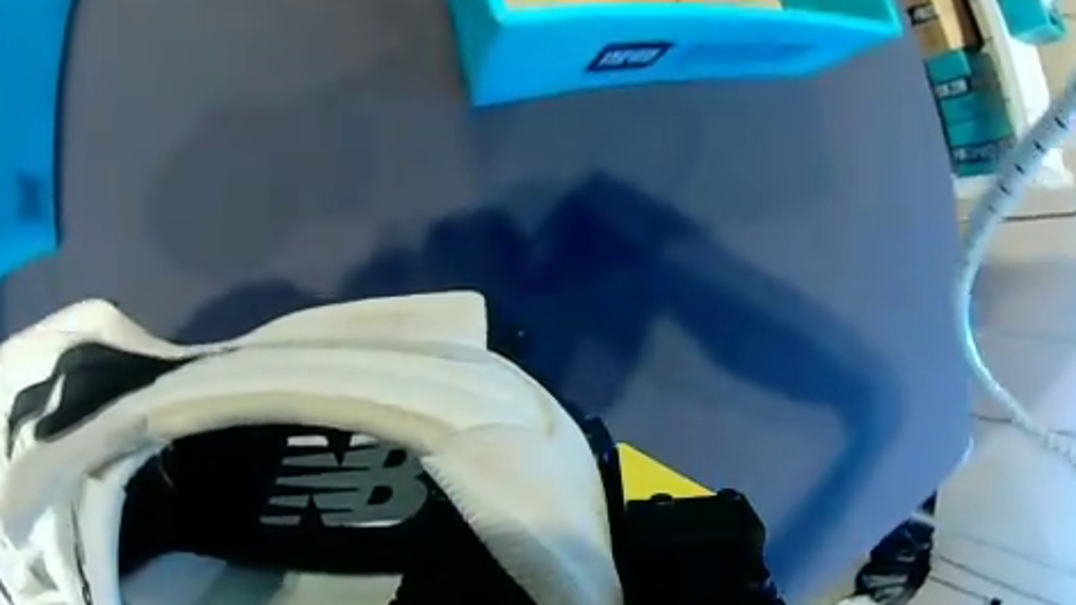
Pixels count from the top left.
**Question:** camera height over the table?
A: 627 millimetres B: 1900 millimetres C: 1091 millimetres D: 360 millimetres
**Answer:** D

